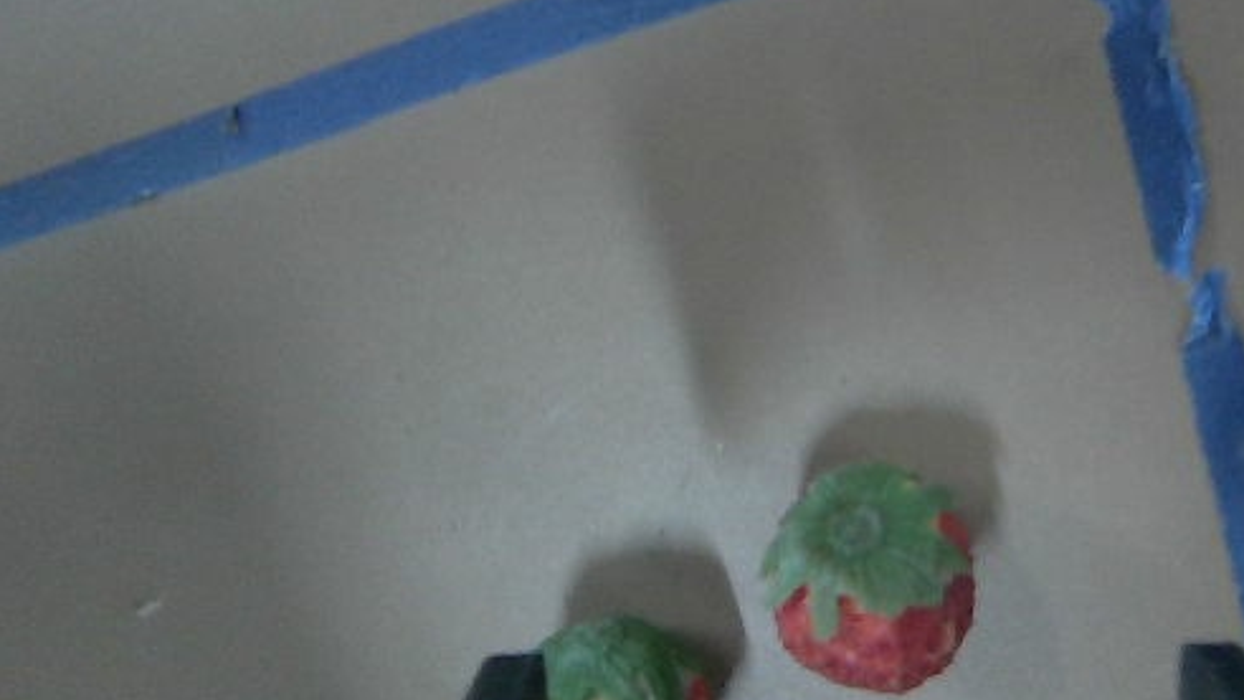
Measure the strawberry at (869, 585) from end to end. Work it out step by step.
Real size ≈ 3.1 cm
Edge pixels: (828, 675), (919, 479)
Size in the image = √((919 - 828)² + (675 - 479)²) = 216 px
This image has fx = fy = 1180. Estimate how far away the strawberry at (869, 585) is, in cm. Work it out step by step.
Depth = focal length · real size / size in the image = 1180 · 3.1 / 216 = 16.9 cm
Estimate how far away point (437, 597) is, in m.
0.199
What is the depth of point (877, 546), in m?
0.171
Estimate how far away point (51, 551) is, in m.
0.209
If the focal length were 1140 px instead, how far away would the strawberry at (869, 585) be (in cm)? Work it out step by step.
Depth = focal length · real size / size in the image = 1140 · 3.1 / 216 = 16.4 cm
